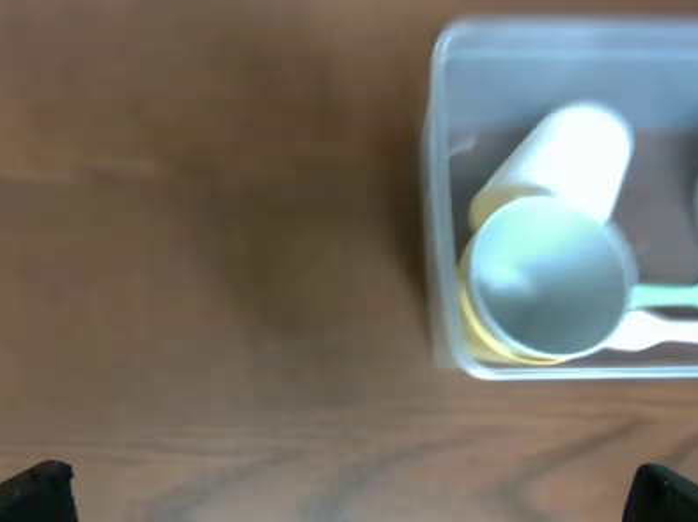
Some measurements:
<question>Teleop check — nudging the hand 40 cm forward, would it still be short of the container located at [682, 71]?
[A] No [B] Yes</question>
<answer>A</answer>
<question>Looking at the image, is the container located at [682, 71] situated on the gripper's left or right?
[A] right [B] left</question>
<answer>A</answer>
